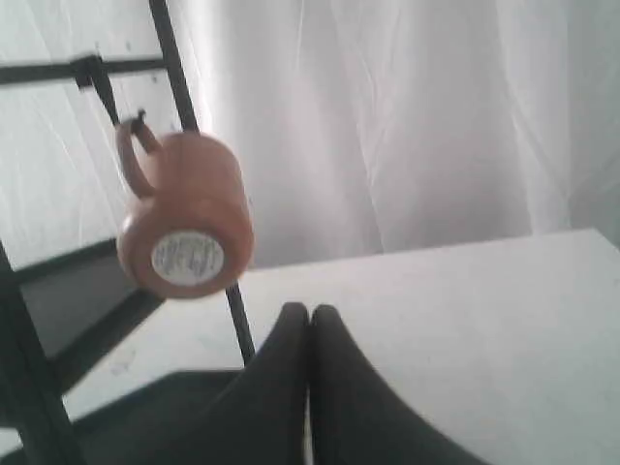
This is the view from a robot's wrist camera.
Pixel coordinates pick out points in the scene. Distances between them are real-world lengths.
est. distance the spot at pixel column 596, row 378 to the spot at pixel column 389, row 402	417 mm
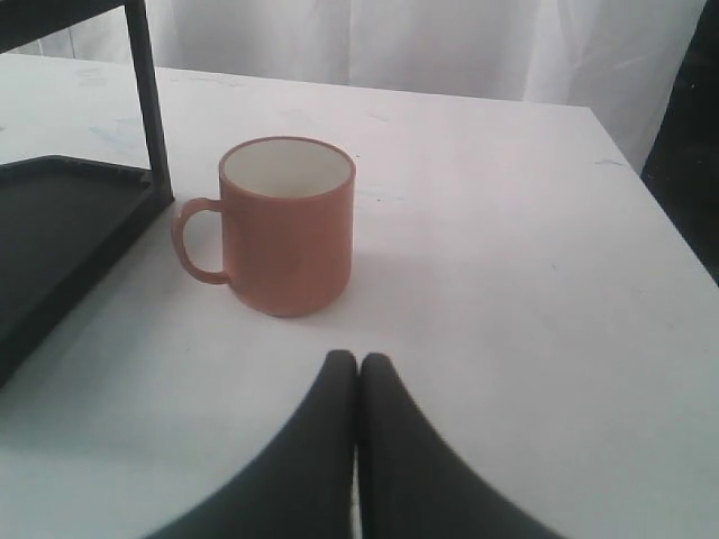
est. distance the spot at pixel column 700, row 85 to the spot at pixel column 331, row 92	568 mm
